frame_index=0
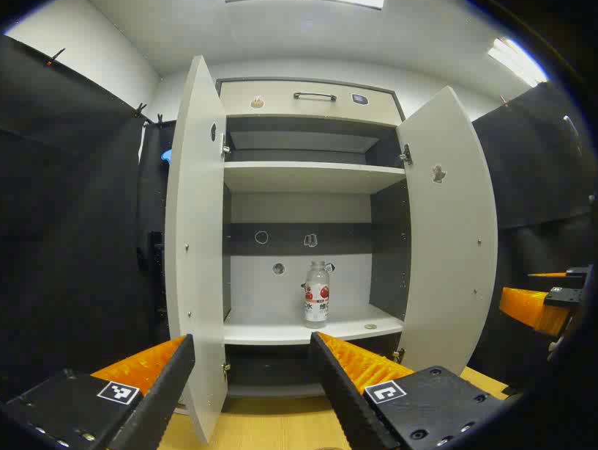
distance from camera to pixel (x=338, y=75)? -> Approximately 1.495 meters.
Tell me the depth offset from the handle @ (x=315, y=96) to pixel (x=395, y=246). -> Approximately 0.098 meters.
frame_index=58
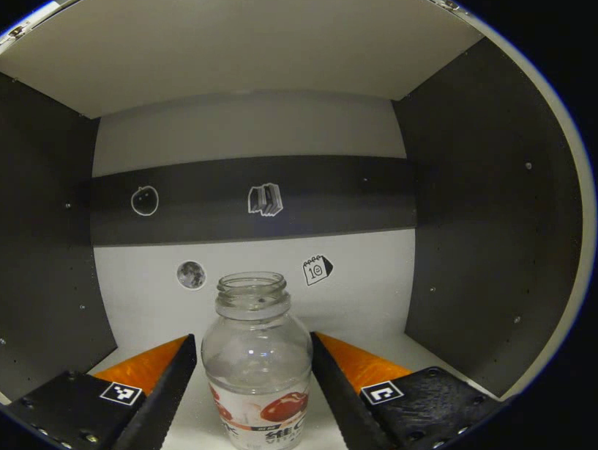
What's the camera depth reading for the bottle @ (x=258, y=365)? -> Approximately 0.092 meters.
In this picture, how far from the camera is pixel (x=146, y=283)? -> Approximately 0.248 meters.
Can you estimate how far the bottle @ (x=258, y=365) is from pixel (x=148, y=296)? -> Approximately 0.239 meters.
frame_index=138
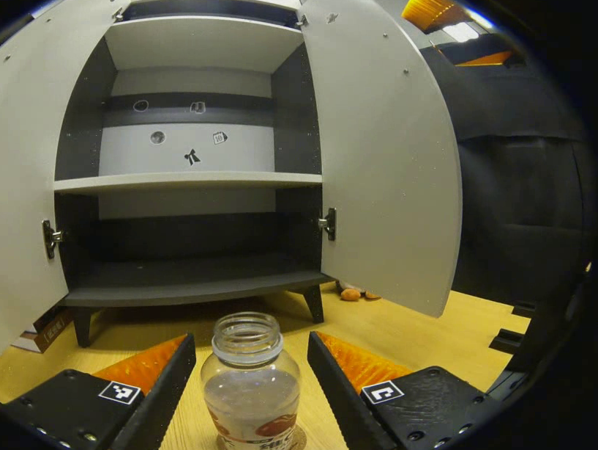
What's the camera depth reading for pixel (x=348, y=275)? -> Approximately 0.363 meters.
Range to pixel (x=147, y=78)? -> Approximately 0.421 meters.
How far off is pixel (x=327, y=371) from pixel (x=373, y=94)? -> Approximately 0.359 meters.
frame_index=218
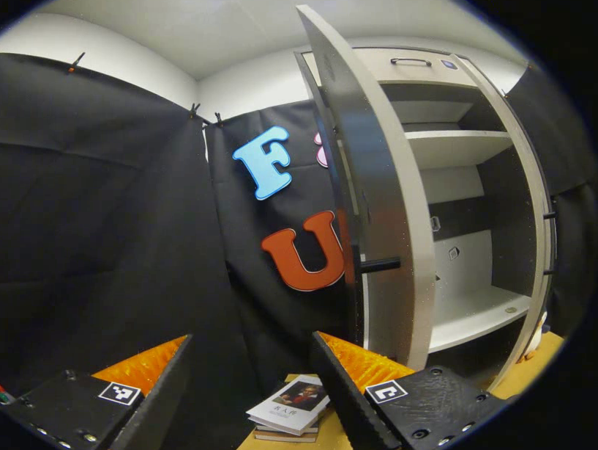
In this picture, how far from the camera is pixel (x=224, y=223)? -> Approximately 0.999 meters.
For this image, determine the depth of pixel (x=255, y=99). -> Approximately 1.354 meters.
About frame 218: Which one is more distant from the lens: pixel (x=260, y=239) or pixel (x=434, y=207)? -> Pixel (x=260, y=239).
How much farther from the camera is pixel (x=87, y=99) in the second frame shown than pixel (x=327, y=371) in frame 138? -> 0.057 meters.
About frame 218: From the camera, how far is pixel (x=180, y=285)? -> Approximately 0.709 meters.
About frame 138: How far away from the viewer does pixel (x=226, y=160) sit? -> Approximately 0.578 meters.
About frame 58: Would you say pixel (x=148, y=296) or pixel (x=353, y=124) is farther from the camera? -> Pixel (x=353, y=124).
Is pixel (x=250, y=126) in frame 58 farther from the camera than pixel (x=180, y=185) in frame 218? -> No.
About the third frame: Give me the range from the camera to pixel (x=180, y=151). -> Approximately 0.514 meters.
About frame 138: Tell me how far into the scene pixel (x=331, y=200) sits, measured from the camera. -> Approximately 0.397 meters.
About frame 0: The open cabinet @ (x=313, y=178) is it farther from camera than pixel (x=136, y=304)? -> No.
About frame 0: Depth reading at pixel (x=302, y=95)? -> Approximately 0.518 meters.
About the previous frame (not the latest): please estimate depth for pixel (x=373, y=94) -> Approximately 0.277 meters.
